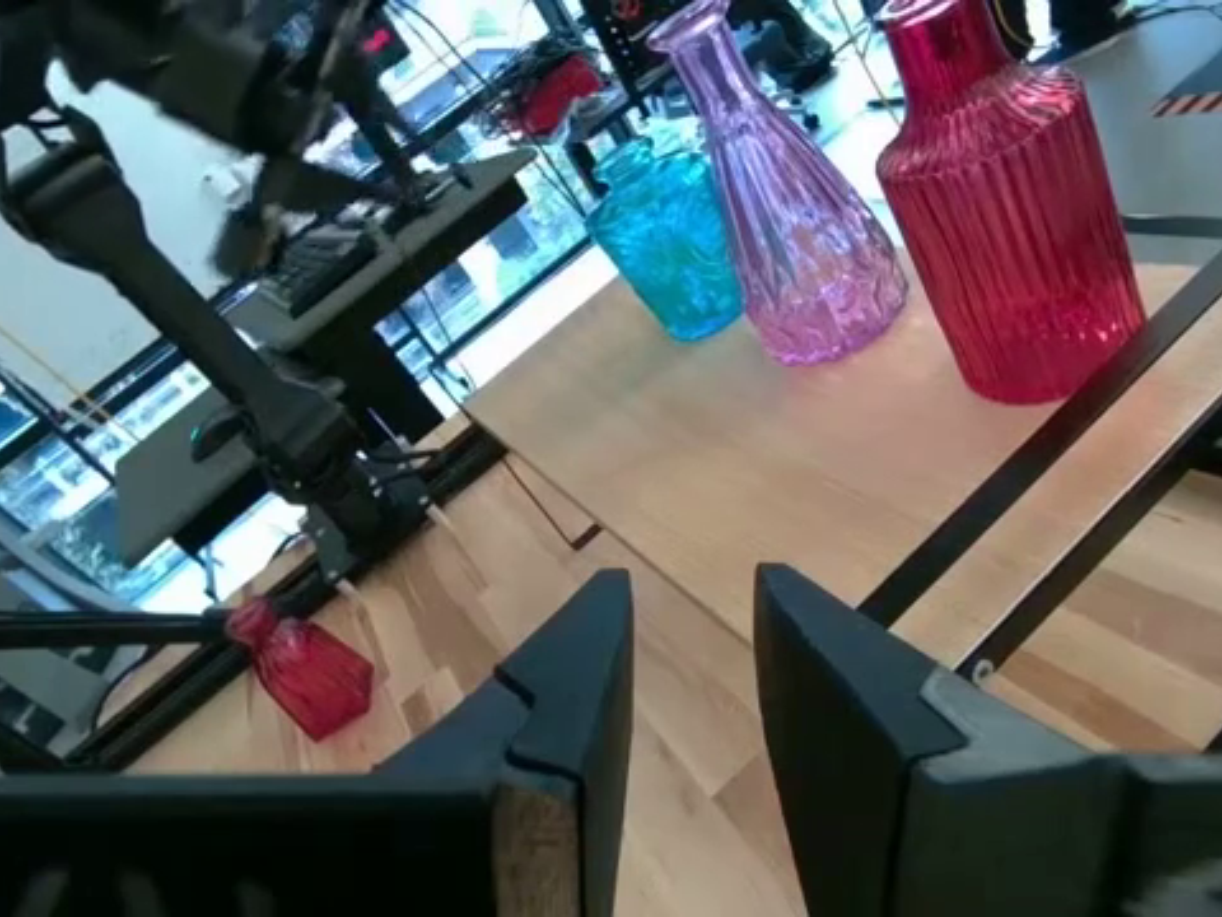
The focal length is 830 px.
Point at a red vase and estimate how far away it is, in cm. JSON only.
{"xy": [991, 169], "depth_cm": 22.5}
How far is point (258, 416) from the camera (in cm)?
70.5
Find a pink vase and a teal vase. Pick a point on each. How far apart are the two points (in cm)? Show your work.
Pink vase: at (815, 263), depth ≈ 33.7 cm
Teal vase: at (658, 217), depth ≈ 40.1 cm
Difference in the image plane ≈ 7.2 cm
Depth difference = 40.1 - 33.7 = 6.4 cm
Total distance = sqrt(difference in the image plane^2 + depth difference^2) = sqrt(7.2^2 + 6.4^2) = 9.6 cm
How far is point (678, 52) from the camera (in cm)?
31.6
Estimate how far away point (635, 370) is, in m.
0.451
